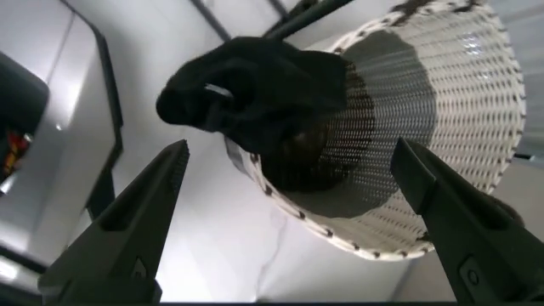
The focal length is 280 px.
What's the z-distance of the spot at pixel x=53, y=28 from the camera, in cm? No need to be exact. About 33 cm.
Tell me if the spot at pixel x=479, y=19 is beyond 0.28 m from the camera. Yes.
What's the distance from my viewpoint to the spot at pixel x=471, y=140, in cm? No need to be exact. About 52 cm.
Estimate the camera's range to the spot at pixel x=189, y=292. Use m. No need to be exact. About 0.70 m.
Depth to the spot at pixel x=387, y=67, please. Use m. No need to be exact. About 0.59 m.
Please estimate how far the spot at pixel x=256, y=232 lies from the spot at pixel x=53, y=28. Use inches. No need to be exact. About 24 in.
